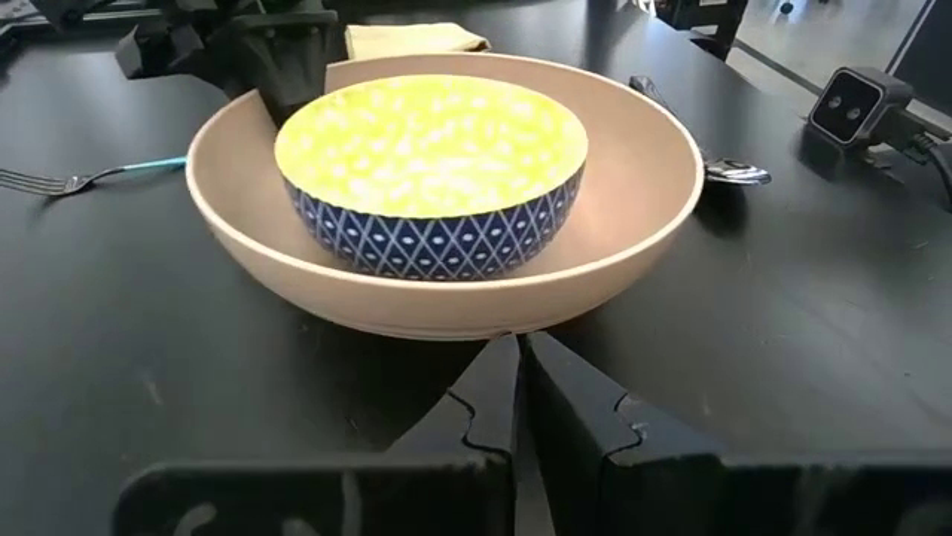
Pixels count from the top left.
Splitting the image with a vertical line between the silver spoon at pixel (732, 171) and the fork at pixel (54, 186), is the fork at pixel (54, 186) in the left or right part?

left

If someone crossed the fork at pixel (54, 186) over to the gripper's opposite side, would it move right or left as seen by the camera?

right

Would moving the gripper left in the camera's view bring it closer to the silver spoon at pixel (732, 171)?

no

